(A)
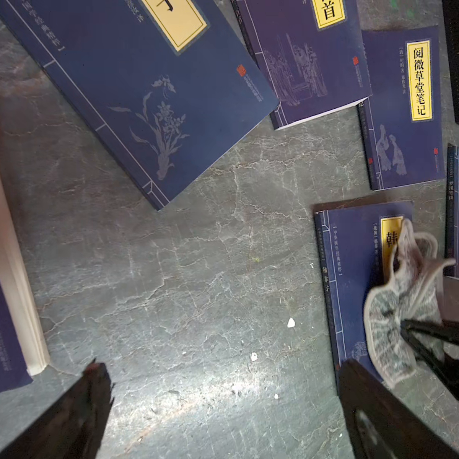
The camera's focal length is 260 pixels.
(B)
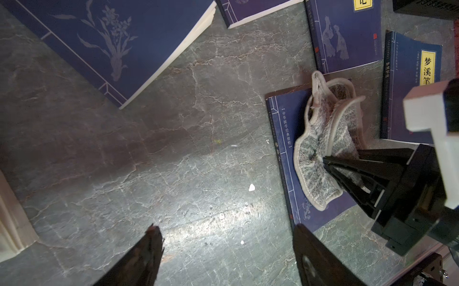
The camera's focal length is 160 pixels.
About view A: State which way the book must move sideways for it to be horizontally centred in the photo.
Right
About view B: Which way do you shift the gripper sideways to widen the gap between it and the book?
Left
